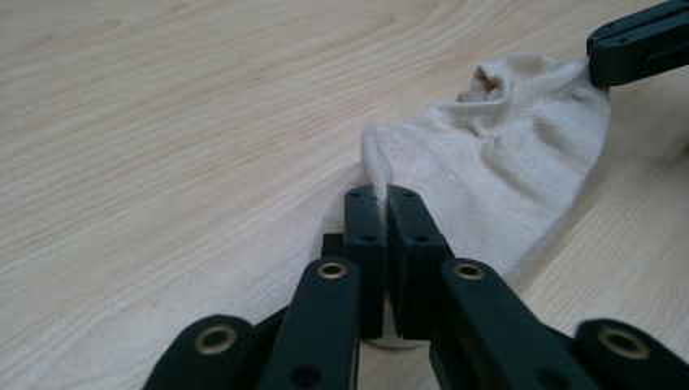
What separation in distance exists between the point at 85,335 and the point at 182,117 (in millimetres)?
115

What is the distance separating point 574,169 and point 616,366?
124 millimetres

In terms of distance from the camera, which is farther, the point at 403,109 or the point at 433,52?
the point at 433,52

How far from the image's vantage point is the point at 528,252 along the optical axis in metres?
0.124

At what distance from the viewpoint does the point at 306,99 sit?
20.9 centimetres

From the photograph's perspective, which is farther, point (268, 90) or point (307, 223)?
point (268, 90)

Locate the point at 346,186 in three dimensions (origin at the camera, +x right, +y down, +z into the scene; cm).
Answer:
(0.2, -0.4, 17.1)

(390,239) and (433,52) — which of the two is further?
(433,52)

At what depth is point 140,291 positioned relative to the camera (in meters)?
0.132

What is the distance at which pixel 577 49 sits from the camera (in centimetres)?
27.0

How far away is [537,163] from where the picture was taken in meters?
0.156

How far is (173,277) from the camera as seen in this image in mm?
137

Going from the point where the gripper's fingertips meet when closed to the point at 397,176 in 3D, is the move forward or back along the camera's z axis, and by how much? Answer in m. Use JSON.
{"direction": "forward", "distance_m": 0.023}

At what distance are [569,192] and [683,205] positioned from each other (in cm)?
8.9

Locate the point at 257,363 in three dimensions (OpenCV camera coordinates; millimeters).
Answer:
(-15, 29, 60)

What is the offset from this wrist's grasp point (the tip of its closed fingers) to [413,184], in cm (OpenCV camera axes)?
(1.6, -1.0, 2.1)

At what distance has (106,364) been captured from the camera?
4.58 inches

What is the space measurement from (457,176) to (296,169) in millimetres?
77

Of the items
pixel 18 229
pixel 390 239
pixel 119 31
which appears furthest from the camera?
pixel 119 31

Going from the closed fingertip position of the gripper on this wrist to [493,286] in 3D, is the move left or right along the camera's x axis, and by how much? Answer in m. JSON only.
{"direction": "right", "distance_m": 0.018}

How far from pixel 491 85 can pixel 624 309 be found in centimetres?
11.8

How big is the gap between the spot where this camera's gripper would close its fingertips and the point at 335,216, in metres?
0.049

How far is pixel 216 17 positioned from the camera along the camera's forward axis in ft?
0.859

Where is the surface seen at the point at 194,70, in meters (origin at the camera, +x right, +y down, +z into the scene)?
(-0.093, -0.078, 0.219)

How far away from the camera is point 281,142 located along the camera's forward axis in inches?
7.34

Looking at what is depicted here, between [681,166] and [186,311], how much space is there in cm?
26.5

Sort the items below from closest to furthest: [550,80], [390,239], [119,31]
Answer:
1. [390,239]
2. [550,80]
3. [119,31]
